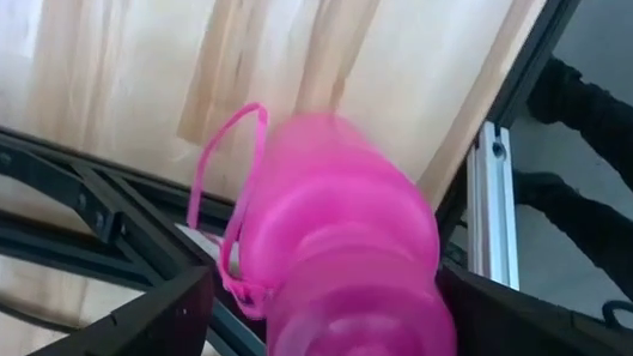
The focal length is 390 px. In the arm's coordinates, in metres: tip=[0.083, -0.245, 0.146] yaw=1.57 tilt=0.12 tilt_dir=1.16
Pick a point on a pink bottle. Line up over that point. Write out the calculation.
Pink bottle: at (350, 294)
Going straight down, the gripper lands at: (328, 279)
Offset right in the image ~ 0.000 m
Offset up in the image ~ 0.011 m (measured in the arm's xy plane; from this camera angle, the point appears below the landing spot)
Image right, in the arm's axes = (cos(yaw), sin(yaw)) = (cos(1.57), sin(1.57)) = (0.001, 1.000)
Image up, in the arm's axes = (-sin(yaw), cos(yaw)) = (-1.000, 0.001)
Move = offset right * image right + offset up * image up = 0.000 * (0.001, 1.000) + 0.011 * (-1.000, 0.001) = (-0.011, 0.000) m
Target = tip + move = (0.083, -0.245) + (-0.011, 0.000) = (0.072, -0.245) m
Distance to move = sqrt((-0.011)**2 + 0.000**2) = 0.011 m
Lined up before the move (within 0.02 m)? 0.011 < 0.02, so yes
